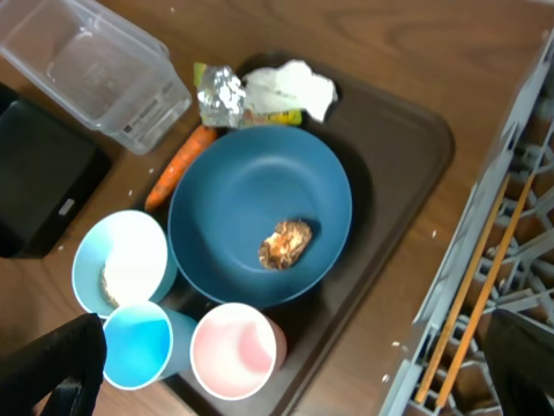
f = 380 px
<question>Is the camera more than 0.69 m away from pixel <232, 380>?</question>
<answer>no</answer>
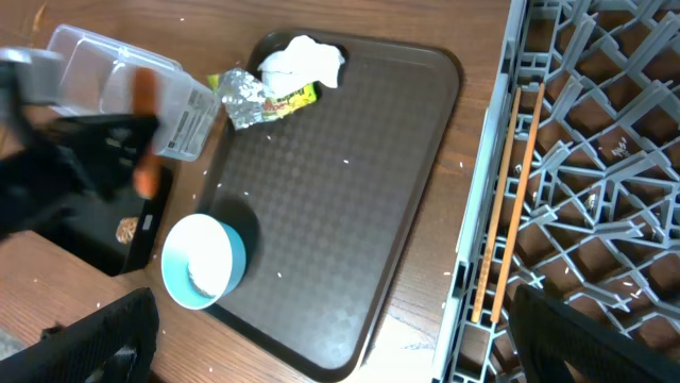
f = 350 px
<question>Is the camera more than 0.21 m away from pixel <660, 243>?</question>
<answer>yes</answer>
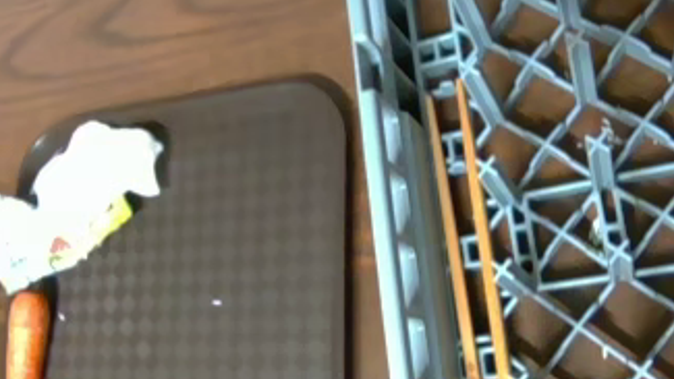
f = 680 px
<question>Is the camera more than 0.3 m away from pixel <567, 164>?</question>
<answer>yes</answer>
